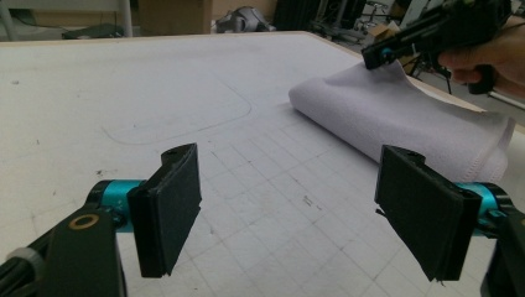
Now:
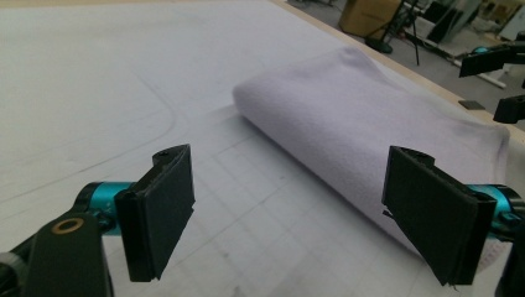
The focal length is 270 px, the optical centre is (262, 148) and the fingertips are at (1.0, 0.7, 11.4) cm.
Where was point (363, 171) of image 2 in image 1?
[386, 139]
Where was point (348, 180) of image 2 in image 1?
[375, 146]
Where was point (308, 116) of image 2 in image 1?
[344, 105]
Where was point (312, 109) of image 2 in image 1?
[348, 101]
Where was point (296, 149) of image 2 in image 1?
[337, 127]
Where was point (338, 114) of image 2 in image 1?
[368, 105]
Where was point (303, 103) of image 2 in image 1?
[341, 97]
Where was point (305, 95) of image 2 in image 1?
[342, 93]
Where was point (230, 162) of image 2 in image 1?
[293, 133]
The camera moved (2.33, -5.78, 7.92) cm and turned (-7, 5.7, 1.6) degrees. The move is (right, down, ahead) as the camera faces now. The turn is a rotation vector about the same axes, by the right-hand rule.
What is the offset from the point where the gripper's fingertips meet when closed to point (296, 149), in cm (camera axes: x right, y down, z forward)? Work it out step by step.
Same point in image 1: (337, 127)
Lens distortion: small
Corrected for the turn = (337, 127) rotated by (7, -5.7, -1.6) degrees = (309, 92)
Disparity in y = 92 - 149 = -57 px
Pixels from centre = 92 - 148 = -56 px
Depth = (focal length * move down - pixels from centre * move ahead) / disparity = (270 * (-5.78) - (-56) * 7.92) / (-57) = (-1560.6 - (-443.52)) / (-57) = -1117.08 / (-57) = 19.6 cm
Right of the camera = (x - centre x) * depth / focal length = (296 - 262) * 19.6 / 270 = 2.5 cm
Down from the camera = (y - centre y) * depth / focal length = (149 - 148) * 19.6 / 270 = 0.1 cm
Offset = (right, down, depth) - fingertips = (2.5, 0.1, 19.6) - (1.0, 0.7, 11.4) = (1.5, -0.6, 8.2) cm
Between the fingers? no
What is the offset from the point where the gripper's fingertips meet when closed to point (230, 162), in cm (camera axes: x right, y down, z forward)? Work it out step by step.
Same point in image 1: (293, 133)
Lens distortion: small
Corrected for the turn = (293, 133) rotated by (7, -5.7, -1.6) degrees = (265, 99)
Disparity in y = 99 - 162 = -63 px
Pixels from centre = 99 - 148 = -49 px
Depth = (focal length * move down - pixels from centre * move ahead) / disparity = (270 * (-5.78) - (-49) * 7.92) / (-63) = (-1560.6 - (-388.08)) / (-63) = -1172.52 / (-63) = 18.6 cm
Right of the camera = (x - centre x) * depth / focal length = (230 - 262) * 18.6 / 270 = -2.2 cm
Down from the camera = (y - centre y) * depth / focal length = (162 - 148) * 18.6 / 270 = 1.0 cm
Offset = (right, down, depth) - fingertips = (-2.2, 1.0, 18.6) - (1.0, 0.7, 11.4) = (-3.2, 0.3, 7.2) cm
Between the fingers? no
